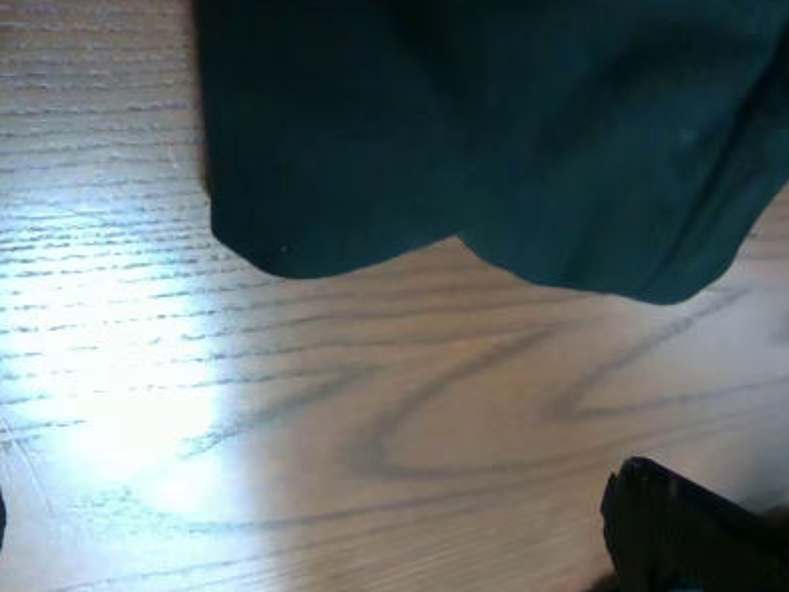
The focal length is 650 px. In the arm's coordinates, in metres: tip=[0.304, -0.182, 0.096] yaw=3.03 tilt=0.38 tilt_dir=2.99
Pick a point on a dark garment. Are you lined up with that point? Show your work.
Dark garment: pixel (542, 82)
Where the gripper would land: (165, 224)
Error right in the image ≈ 0.107 m
Error up in the image ≈ 0.037 m
Image right, in the arm's axes = (cos(yaw), sin(yaw)) = (cos(3.03), sin(3.03)) = (-0.994, 0.111)
Image up, in the arm's axes = (-sin(yaw), cos(yaw)) = (-0.111, -0.994)
Move = error right × image right + error up × image up = 0.107 × (-0.994, 0.111) + 0.037 × (-0.111, -0.994) = (-0.110, -0.025) m
Target = tip + move = (0.304, -0.182) + (-0.110, -0.025) = (0.194, -0.207) m
Distance to move = √((-0.110)² + (-0.025)²) = 0.113 m
Lined up (within 0.02 m)? 0.113 ≥ 0.02, so no
